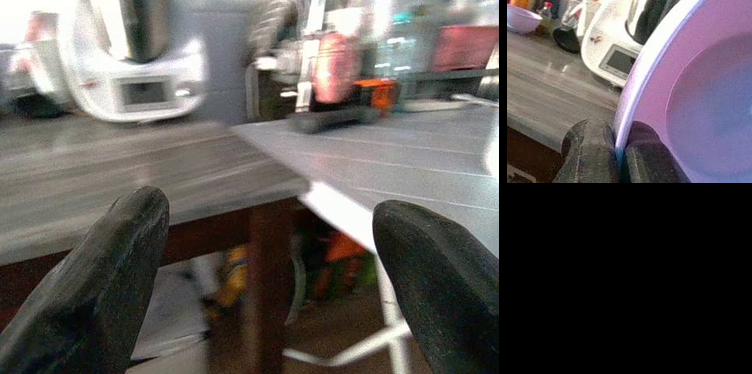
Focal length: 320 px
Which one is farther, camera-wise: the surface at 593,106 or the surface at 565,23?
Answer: the surface at 565,23
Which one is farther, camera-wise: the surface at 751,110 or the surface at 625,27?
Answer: the surface at 625,27
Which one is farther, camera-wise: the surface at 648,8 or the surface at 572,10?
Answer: the surface at 572,10
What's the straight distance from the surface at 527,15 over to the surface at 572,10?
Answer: approx. 14.9 cm
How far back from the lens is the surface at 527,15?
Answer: approx. 100.4 cm
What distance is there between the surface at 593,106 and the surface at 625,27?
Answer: approx. 32.8 cm
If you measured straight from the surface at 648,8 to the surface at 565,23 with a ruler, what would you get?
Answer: approx. 34.4 cm
